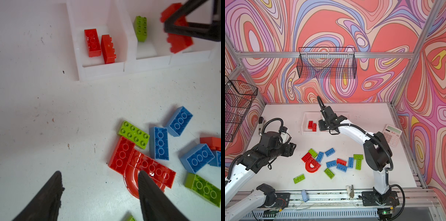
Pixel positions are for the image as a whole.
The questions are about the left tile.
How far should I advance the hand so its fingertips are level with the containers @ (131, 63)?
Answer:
About 23.3 cm.
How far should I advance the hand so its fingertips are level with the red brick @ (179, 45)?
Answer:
About 14.9 cm.
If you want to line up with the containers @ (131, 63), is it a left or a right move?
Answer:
Right.
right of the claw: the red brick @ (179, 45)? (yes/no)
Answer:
Yes.
